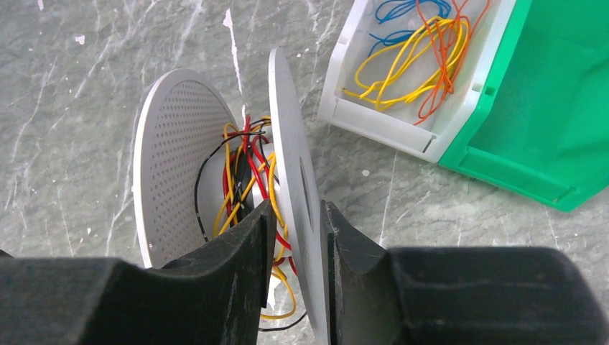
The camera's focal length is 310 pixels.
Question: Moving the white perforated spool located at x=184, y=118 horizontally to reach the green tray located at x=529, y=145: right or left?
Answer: Right

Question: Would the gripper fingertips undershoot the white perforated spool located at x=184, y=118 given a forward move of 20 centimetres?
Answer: No

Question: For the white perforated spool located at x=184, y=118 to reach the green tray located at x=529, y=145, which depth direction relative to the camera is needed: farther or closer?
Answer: Farther

